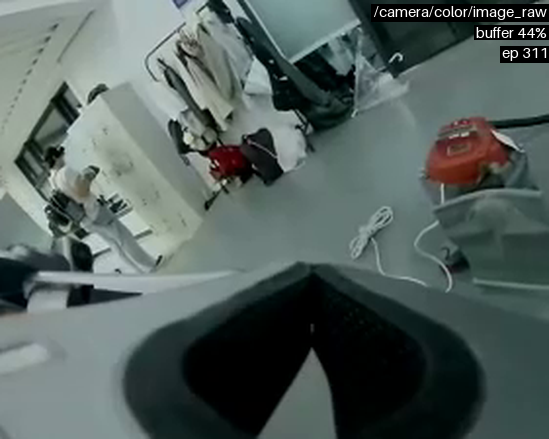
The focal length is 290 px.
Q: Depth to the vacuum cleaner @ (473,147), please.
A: About 0.67 meters.
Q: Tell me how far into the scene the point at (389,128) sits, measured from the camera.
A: Its depth is about 1.91 meters.
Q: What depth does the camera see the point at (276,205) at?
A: It's about 2.18 meters away.
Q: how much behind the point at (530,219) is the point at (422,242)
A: About 0.59 meters further away.
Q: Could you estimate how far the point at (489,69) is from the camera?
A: I'd estimate 1.54 meters.
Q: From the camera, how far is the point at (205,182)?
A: 3.40 meters.
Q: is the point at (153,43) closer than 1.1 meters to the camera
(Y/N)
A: N
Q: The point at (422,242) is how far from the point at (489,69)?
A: 1.43 meters or so.
